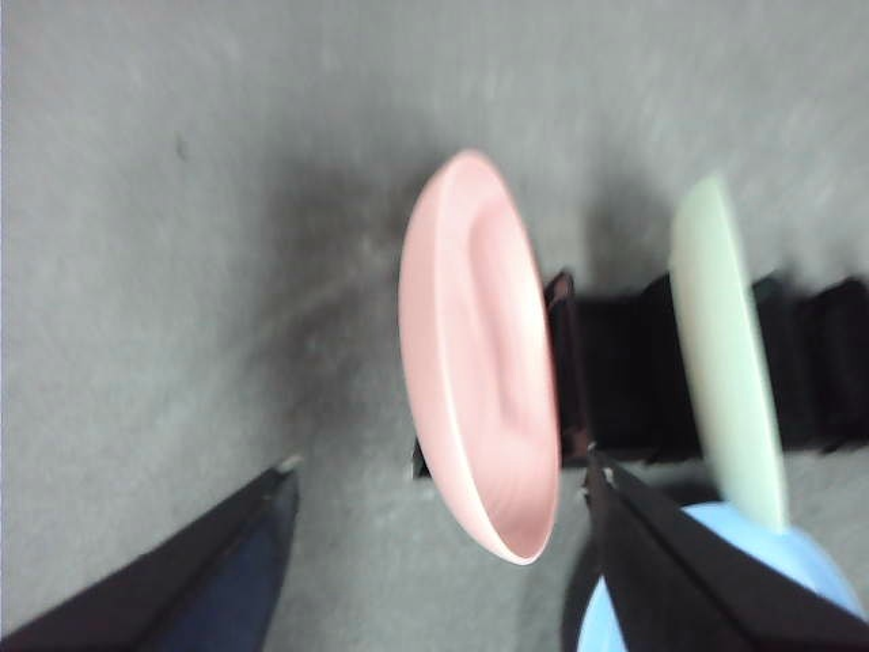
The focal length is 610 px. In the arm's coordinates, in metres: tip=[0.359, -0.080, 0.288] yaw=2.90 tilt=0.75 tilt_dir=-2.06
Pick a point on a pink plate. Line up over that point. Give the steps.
Pink plate: pixel (478, 356)
Going straight down, the gripper lands at: (349, 535)
Gap right in the image ≈ 0.067 m
Gap up in the image ≈ 0.098 m
Image right, in the arm's axes = (cos(yaw), sin(yaw)) = (cos(2.90), sin(2.90)) = (-0.971, 0.239)
Image up, in the arm's axes = (-sin(yaw), cos(yaw)) = (-0.239, -0.971)
Move = gap right * image right + gap up * image up = 0.067 * (-0.971, 0.239) + 0.098 * (-0.239, -0.971) = (-0.088, -0.079) m
Goal = tip + move = (0.359, -0.080) + (-0.088, -0.079) = (0.271, -0.159) m
Length of the move = sqrt((-0.088)^2 + (-0.079)^2) = 0.118 m
Already lined up (within 0.02 m)? 0.118 >= 0.02, so no
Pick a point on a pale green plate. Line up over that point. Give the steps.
Pale green plate: pixel (729, 356)
Going straight down, the gripper lands at: (349, 535)
Gap right in the image ≈ 0.146 m
Gap up in the image ≈ 0.066 m
Image right, in the arm's axes = (cos(yaw), sin(yaw)) = (cos(2.90), sin(2.90)) = (-0.971, 0.239)
Image up, in the arm's axes = (-sin(yaw), cos(yaw)) = (-0.239, -0.971)
Move = gap right * image right + gap up * image up = 0.146 * (-0.971, 0.239) + 0.066 * (-0.239, -0.971) = (-0.158, -0.029) m
Goal = tip + move = (0.359, -0.080) + (-0.158, -0.029) = (0.201, -0.109) m
Length of the move = sqrt((-0.158)^2 + (-0.029)^2) = 0.161 m
Already lined up (within 0.02 m)? 0.161 >= 0.02, so no
